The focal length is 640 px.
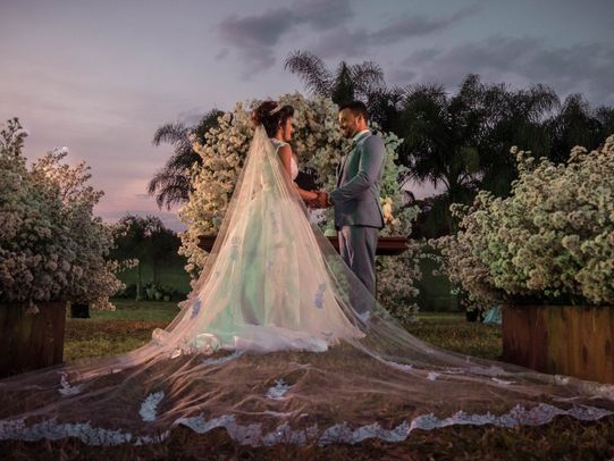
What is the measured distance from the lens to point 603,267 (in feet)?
13.3

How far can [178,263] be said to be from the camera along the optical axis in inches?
1175

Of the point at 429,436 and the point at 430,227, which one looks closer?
the point at 429,436

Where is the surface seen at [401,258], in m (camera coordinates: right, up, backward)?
(1.91, -0.56, -12.98)

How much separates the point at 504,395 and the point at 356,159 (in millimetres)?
3897

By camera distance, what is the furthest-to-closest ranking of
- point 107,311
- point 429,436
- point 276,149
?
point 107,311 > point 276,149 > point 429,436

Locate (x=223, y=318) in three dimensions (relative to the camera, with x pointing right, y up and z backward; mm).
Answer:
(-763, -798, -5808)

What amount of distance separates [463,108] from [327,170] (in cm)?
1899

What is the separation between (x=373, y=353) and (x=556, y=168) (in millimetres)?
2453

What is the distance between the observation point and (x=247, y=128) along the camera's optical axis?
10.4m

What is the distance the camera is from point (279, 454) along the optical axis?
300 cm

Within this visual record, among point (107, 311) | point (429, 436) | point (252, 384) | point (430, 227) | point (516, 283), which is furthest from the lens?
point (430, 227)

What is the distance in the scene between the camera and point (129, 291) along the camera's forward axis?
31.6 metres

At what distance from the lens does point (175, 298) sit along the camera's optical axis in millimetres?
30283

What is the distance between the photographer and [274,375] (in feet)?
14.5

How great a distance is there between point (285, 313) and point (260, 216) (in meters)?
1.04

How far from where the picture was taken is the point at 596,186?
4.75 metres

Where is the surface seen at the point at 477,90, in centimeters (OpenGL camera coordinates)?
(749, 617, -2810)

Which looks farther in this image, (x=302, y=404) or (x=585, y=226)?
(x=585, y=226)

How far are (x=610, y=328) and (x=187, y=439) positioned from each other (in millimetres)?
2888

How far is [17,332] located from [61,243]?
912 millimetres

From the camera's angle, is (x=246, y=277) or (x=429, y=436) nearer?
(x=429, y=436)

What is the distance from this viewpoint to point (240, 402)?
3.84 metres
